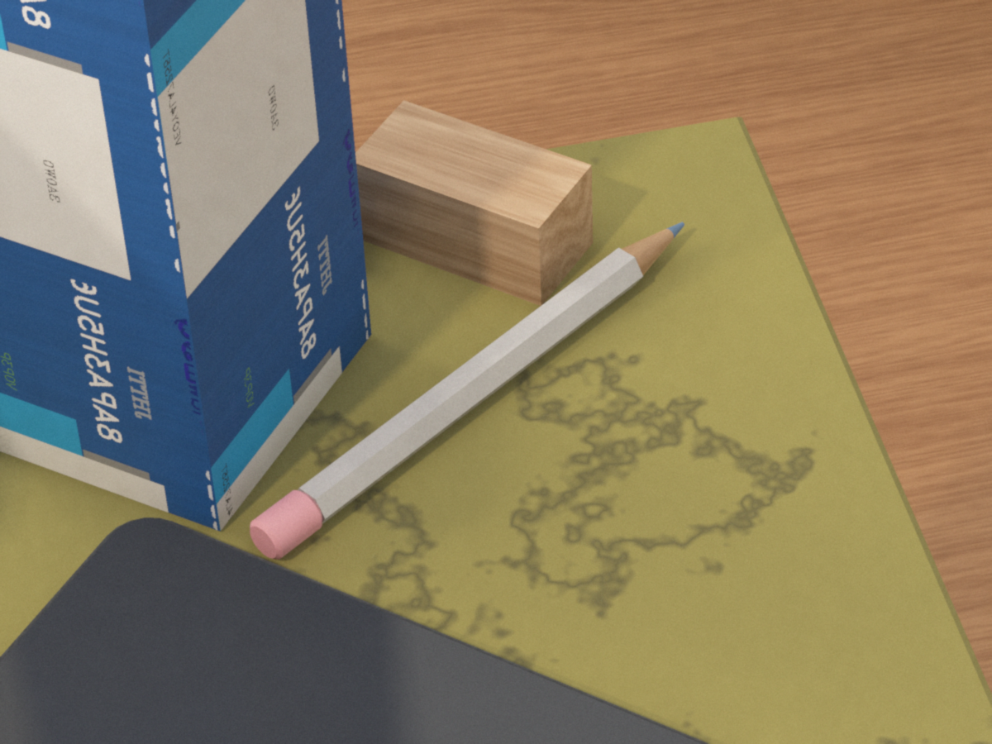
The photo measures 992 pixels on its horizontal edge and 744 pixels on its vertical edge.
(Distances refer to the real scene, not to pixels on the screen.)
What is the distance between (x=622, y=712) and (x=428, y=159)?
170 mm

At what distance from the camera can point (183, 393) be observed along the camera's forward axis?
0.679m

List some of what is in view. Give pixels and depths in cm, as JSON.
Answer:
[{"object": "pencil", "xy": [453, 398], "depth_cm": 72.4}]

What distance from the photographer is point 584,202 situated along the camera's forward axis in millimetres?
761

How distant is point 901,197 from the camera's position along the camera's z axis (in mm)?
1694

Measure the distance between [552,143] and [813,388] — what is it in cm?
101.2

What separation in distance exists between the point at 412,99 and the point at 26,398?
1.075m

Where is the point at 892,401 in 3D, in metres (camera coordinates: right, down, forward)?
(0.204, 0.015, 1.580)

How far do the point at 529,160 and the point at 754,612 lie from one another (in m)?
0.139

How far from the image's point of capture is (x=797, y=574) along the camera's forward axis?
0.693 metres

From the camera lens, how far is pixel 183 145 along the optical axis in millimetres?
634

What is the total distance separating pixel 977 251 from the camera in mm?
1660

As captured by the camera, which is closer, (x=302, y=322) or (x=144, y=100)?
(x=144, y=100)

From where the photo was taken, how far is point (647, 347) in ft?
2.452

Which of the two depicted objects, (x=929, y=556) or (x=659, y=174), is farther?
(x=659, y=174)

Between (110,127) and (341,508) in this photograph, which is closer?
(110,127)

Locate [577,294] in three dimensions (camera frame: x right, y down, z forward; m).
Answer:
(0.020, -0.019, 0.747)

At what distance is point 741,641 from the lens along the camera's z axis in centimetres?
67.9
